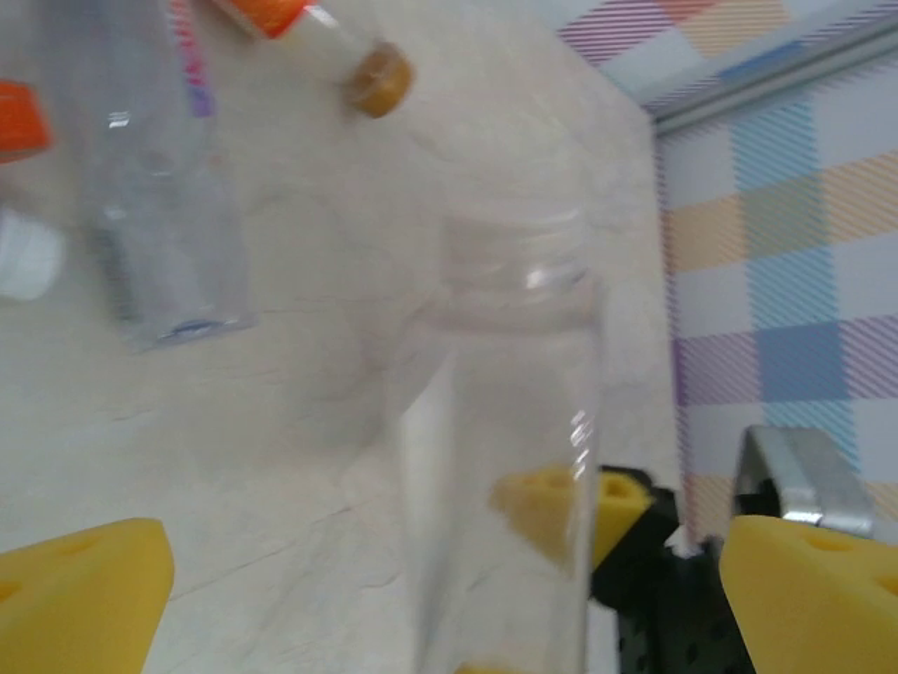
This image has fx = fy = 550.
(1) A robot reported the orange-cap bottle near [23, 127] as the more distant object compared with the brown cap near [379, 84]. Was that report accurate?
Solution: no
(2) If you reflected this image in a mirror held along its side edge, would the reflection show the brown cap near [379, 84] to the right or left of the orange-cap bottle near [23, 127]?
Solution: left
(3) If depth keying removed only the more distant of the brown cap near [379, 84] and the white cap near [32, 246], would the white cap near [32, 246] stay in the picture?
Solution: yes
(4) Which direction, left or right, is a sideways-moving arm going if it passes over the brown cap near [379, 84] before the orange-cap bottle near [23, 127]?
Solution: left
